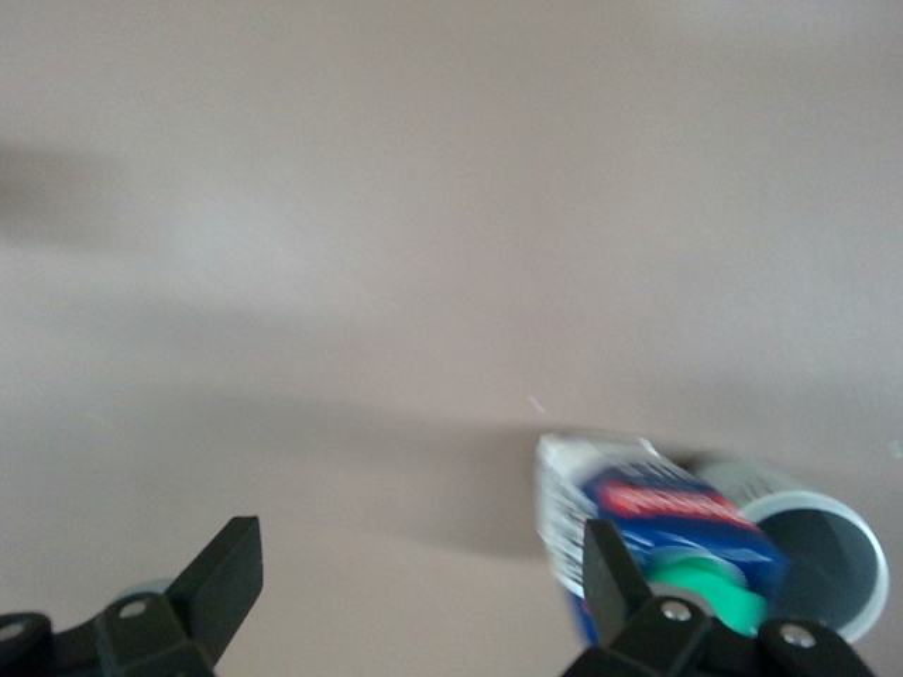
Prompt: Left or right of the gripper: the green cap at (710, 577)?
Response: right

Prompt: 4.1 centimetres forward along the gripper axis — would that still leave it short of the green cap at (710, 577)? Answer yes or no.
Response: yes

